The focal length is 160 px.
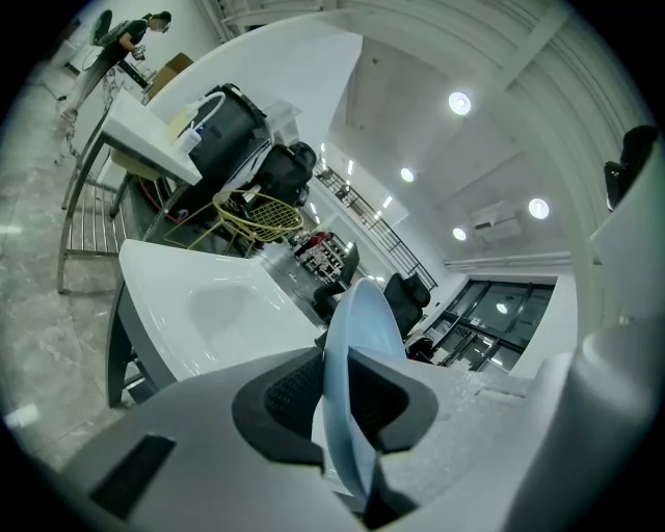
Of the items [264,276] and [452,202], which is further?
[452,202]

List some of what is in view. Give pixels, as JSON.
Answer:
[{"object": "plate", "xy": [358, 343]}]

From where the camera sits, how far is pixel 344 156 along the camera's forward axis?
232.01 inches

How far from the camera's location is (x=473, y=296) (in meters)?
4.029

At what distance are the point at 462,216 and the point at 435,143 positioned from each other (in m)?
2.583

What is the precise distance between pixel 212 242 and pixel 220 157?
722 mm

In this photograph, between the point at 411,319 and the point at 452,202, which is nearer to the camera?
the point at 411,319

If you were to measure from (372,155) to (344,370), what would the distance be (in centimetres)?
737.0

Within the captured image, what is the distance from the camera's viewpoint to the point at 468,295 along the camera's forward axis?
4.256m

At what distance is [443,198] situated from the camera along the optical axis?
4659 millimetres

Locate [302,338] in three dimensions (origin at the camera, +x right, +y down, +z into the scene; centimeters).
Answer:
(-7.6, 19.7, 42.2)

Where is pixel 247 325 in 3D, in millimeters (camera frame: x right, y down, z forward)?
(-209, 146, 364)

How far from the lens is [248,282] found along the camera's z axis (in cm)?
40.0

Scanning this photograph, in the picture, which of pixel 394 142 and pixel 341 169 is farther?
pixel 341 169

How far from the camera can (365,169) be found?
5840 millimetres

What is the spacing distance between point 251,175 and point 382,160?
605.9 centimetres

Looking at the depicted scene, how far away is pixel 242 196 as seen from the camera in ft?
3.426

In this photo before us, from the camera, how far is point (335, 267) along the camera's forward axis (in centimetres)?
575.4
